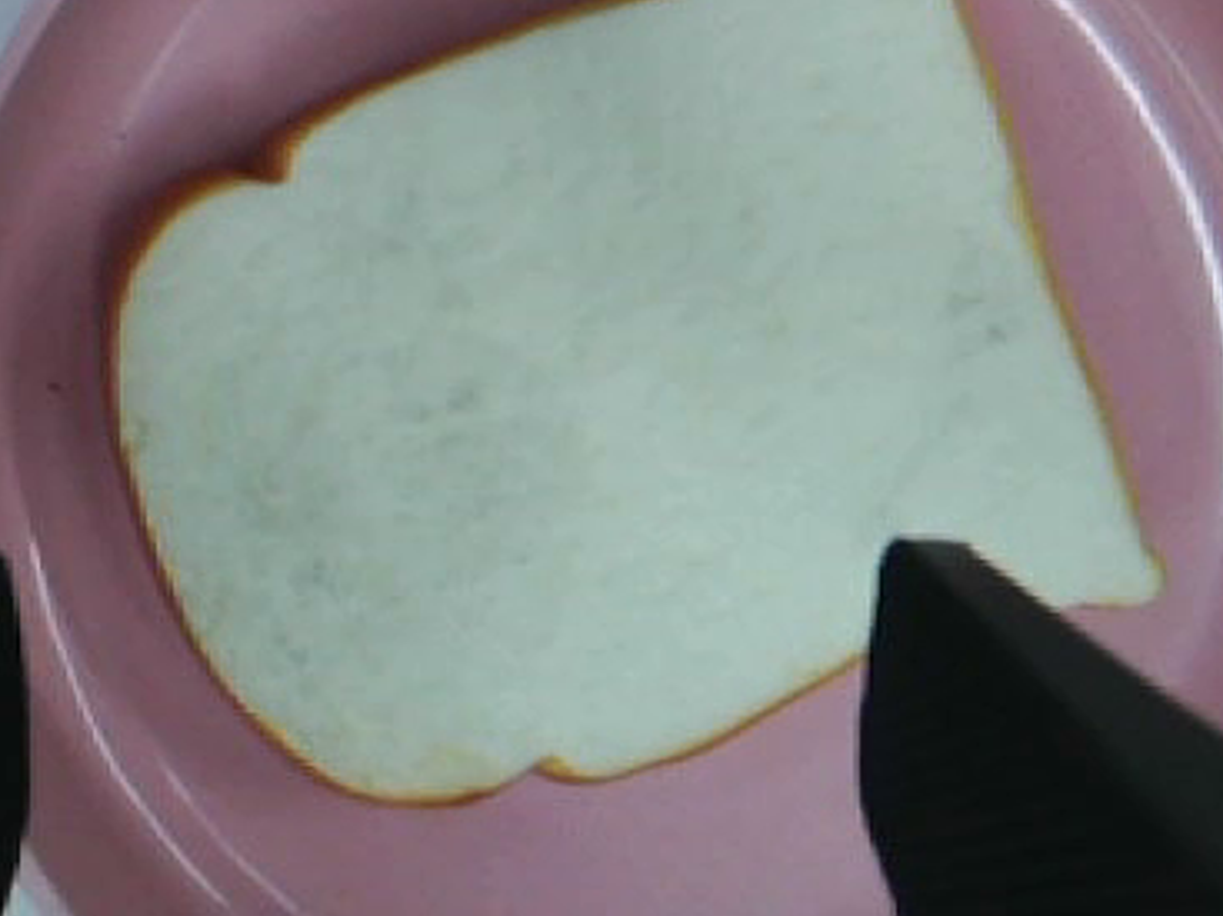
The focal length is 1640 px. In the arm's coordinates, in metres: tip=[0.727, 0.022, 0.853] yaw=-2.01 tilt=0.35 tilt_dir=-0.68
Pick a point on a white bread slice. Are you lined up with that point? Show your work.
White bread slice: pixel (538, 418)
Going straight down, the gripper lands at: (360, 447)
Offset right in the image ≈ 0.023 m
Offset up in the image ≈ 0.004 m
Image right, in the arm's axes = (cos(yaw), sin(yaw)) = (cos(-2.01), sin(-2.01)) = (-0.425, -0.905)
Image up, in the arm's axes = (-sin(yaw), cos(yaw)) = (0.905, -0.425)
Move = offset right * image right + offset up * image up = 0.023 * (-0.425, -0.905) + 0.004 * (0.905, -0.425) = (-0.006, -0.023) m
New position = tip + move = (0.727, 0.022) + (-0.006, -0.023) = (0.721, -0.001) m
Length of the move = sqrt((-0.006)^2 + (-0.023)^2) = 0.024 m
Lined up (within 0.02 m)? 0.024 >= 0.02, so no
